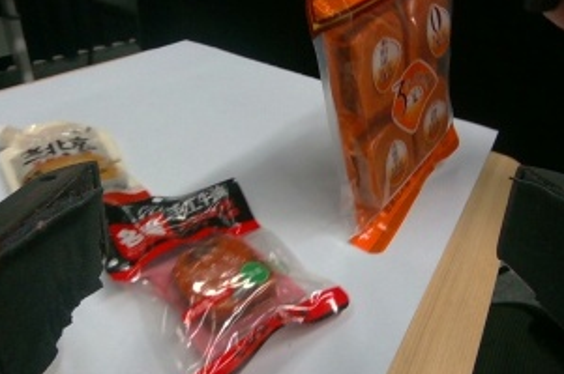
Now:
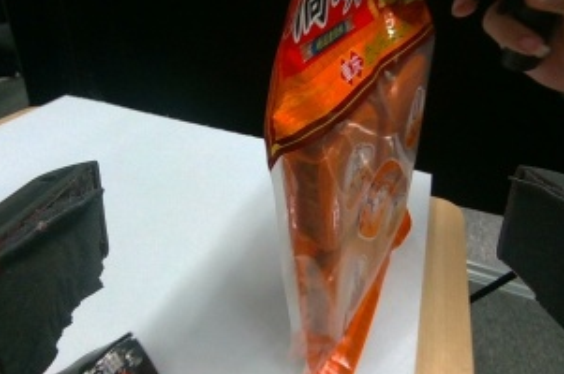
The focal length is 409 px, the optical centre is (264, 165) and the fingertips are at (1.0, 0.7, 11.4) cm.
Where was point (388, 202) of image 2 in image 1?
[425, 105]
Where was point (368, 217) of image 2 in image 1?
[402, 108]
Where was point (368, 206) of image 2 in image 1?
[401, 98]
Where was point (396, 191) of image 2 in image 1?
[432, 98]
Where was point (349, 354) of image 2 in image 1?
[390, 225]
